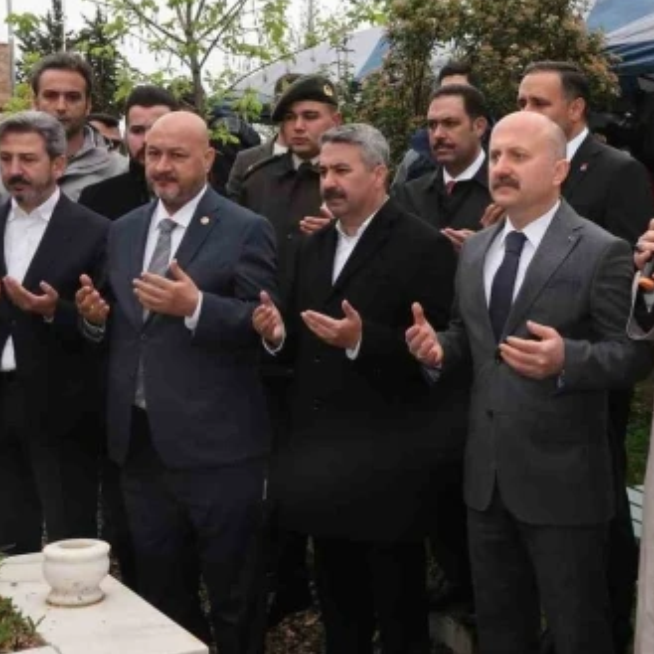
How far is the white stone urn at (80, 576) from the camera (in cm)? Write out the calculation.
Edges: (42, 568), (109, 568)
Real size ≈ 18.2 cm
Size in the image = 109 - 42 = 67 px
Focal length ≈ 1160 px
Distance from the camera = focal length × real size / size in the image = 1160 × 18.2 / 67 = 315.1 cm
